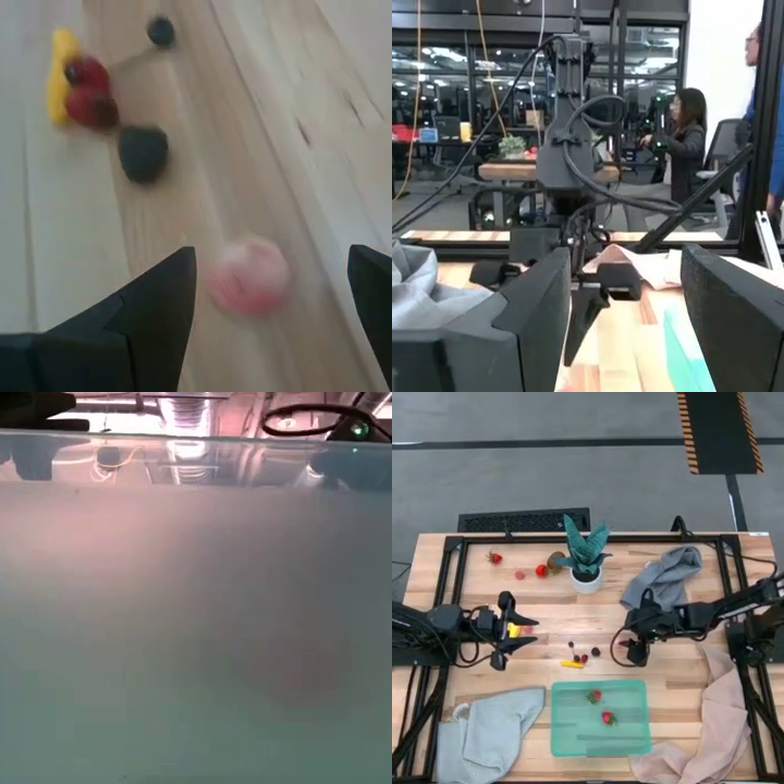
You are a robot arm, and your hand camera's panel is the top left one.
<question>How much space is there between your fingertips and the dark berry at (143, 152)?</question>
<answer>81 mm</answer>
